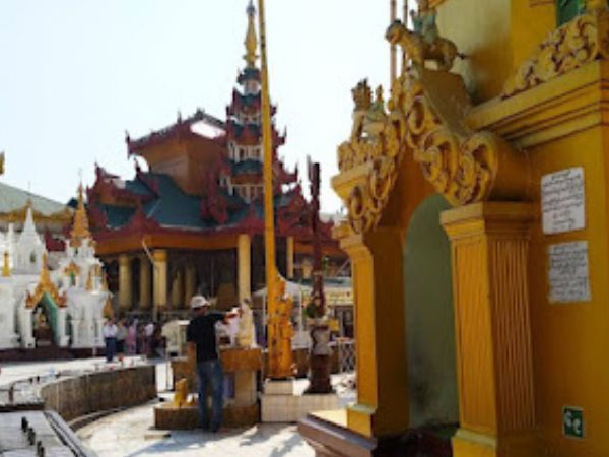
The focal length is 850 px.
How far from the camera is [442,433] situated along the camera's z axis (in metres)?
5.53

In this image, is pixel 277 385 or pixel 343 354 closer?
pixel 277 385

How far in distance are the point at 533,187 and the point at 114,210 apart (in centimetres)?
3890

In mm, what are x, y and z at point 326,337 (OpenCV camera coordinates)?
(338, 1694, 13182)

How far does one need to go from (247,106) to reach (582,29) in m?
38.9

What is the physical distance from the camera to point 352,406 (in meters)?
5.90

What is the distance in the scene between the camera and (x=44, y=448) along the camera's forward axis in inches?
204

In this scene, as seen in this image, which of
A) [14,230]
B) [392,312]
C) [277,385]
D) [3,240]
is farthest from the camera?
[14,230]

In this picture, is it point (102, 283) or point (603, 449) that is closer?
point (603, 449)

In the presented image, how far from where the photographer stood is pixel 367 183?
568 cm

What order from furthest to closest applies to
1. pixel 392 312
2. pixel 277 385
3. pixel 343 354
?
pixel 343 354
pixel 277 385
pixel 392 312

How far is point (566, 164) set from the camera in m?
4.15

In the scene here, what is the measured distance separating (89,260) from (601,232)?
32555mm

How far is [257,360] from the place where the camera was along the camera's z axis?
1225 cm

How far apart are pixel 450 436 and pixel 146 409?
955cm

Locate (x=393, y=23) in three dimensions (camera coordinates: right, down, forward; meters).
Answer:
(0.55, -1.26, 5.25)

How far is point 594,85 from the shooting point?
382cm

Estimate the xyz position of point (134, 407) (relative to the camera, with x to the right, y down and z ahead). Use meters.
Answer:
(-2.91, 3.07, 14.45)

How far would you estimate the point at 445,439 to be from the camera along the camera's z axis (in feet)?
17.5

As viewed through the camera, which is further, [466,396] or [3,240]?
[3,240]

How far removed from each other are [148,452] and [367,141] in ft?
18.2

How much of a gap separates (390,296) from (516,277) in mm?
1432

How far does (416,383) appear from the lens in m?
5.82
